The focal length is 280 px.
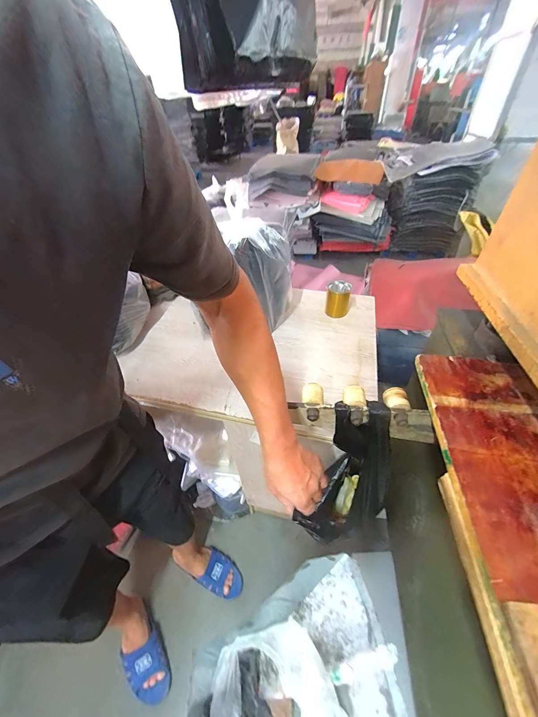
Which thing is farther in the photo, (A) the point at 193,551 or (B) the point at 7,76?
(A) the point at 193,551

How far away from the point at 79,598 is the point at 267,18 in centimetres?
106.4

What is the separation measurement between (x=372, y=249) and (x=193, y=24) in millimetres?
2346

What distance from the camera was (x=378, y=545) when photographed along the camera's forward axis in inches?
41.04

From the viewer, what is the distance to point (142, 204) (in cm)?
18.5

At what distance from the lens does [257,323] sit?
0.36 m

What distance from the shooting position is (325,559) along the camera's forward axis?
396 millimetres

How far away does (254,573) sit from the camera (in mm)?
1029

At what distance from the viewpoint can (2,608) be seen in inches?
16.59

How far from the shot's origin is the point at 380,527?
1064 mm

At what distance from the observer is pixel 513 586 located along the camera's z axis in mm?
286

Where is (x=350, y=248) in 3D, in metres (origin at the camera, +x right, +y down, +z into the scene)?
(0.746, -1.008, 2.576)

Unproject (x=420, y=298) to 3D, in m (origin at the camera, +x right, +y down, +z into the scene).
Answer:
(0.847, -0.333, 1.573)

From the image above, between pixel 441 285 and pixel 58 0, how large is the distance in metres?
1.66

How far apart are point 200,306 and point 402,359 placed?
1.24m

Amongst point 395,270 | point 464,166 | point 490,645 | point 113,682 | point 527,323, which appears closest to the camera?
point 490,645

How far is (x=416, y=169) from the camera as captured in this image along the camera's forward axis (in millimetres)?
2088

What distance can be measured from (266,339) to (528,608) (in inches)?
14.58

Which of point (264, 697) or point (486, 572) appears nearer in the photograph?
point (486, 572)

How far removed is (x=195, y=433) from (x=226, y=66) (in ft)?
2.95

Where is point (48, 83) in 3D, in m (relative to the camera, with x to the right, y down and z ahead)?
(-0.108, -0.135, 0.138)

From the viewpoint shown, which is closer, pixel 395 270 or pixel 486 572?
pixel 486 572

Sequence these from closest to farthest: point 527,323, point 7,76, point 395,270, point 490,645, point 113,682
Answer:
1. point 7,76
2. point 490,645
3. point 527,323
4. point 113,682
5. point 395,270
